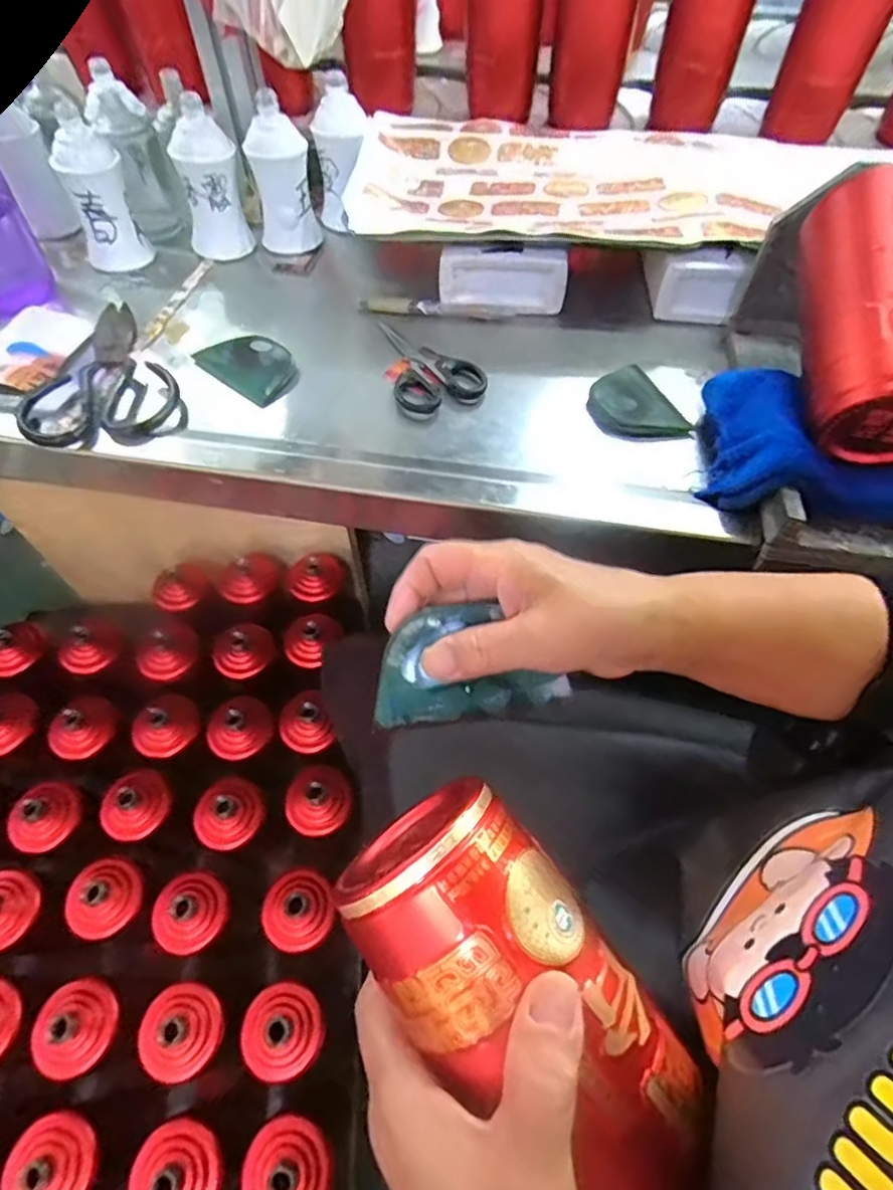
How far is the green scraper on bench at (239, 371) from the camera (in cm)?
48.8
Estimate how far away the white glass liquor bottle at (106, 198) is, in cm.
54.0
